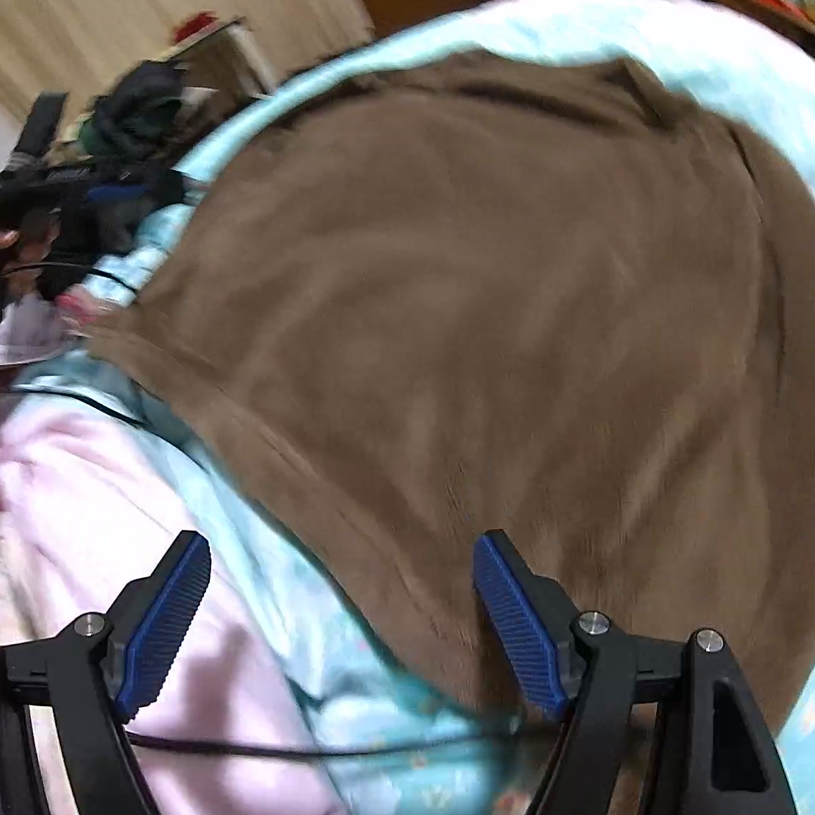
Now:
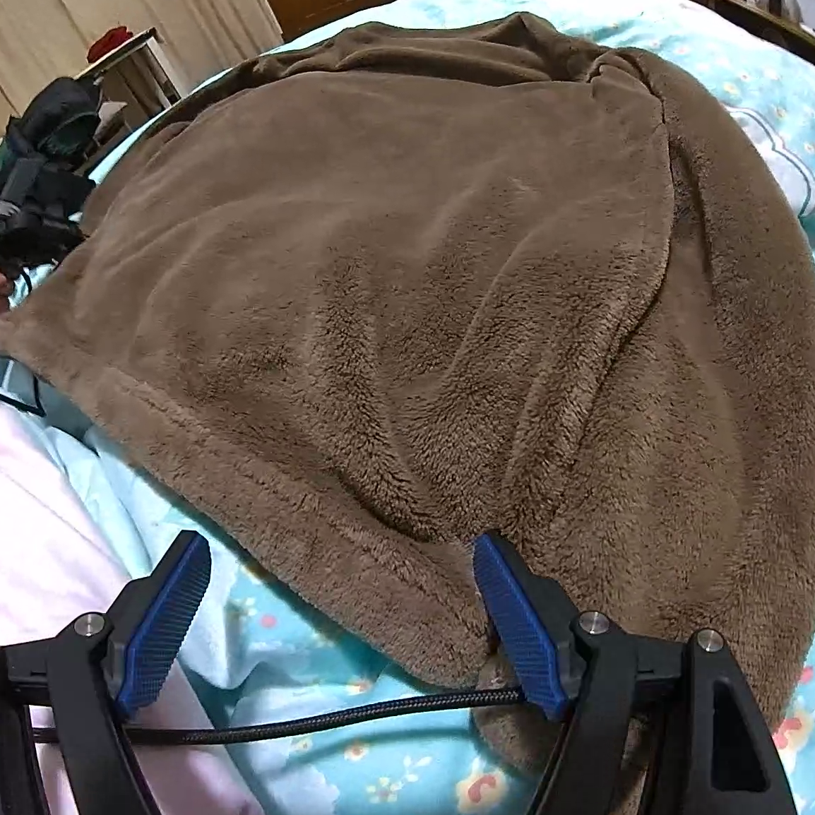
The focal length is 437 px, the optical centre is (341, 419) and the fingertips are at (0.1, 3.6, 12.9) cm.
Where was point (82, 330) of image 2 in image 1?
[191, 352]
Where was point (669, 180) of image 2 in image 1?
[748, 269]
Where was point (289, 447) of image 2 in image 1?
[391, 504]
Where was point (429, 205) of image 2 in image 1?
[532, 271]
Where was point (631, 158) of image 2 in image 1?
[719, 241]
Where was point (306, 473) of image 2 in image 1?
[405, 528]
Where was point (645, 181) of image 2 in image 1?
[727, 267]
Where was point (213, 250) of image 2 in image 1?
[325, 289]
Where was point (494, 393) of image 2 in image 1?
[576, 490]
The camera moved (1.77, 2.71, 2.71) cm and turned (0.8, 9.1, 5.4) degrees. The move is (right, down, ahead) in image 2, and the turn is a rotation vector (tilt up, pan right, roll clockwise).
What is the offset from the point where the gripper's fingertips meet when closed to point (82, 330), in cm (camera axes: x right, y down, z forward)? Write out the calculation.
In image 1: (191, 352)
Lens distortion: too large to triangulate
Depth by eye ~ 27.4 cm
Right of the camera ~ -18.9 cm
Down from the camera ~ -6.5 cm
Offset = (right, down, depth) - fingertips = (-18.9, -6.5, 27.4) - (0.1, 3.6, 12.9) = (-19.0, -10.1, 14.5) cm
Would closing now pinch that exact spot? no
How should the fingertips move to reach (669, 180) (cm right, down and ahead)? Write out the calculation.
In image 1: (748, 269)
Lens distortion: too large to triangulate
Depth by eye ~ 16.0 cm
Right of the camera ~ 17.8 cm
Down from the camera ~ -13.0 cm
Offset = (right, down, depth) - fingertips = (17.8, -13.0, 16.0) - (0.1, 3.6, 12.9) = (17.7, -16.6, 3.1) cm
Would closing now pinch that exact spot? no
